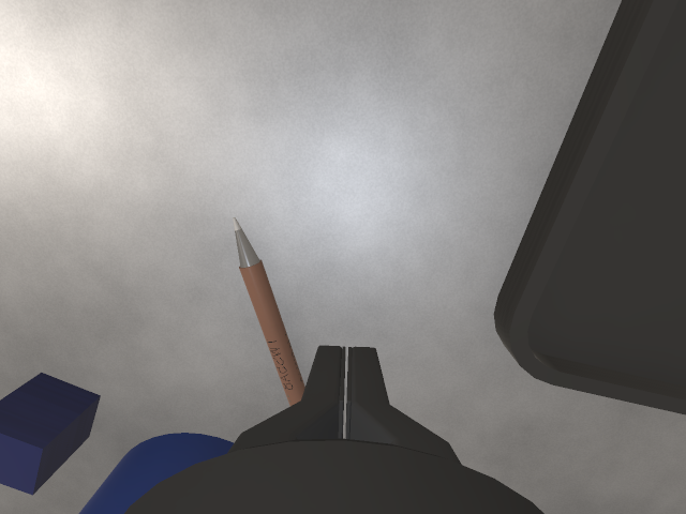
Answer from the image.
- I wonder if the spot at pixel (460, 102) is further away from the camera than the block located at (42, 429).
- no
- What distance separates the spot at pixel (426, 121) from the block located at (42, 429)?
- 19.3 cm
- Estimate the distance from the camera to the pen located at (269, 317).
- 12.3 cm
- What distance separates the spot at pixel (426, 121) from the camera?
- 10.7 cm
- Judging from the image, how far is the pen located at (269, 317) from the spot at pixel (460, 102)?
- 10.4 cm
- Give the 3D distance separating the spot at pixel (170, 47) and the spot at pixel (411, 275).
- 11.6 cm
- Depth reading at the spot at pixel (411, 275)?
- 12.4 cm
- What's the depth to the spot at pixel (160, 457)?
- 14.2 cm
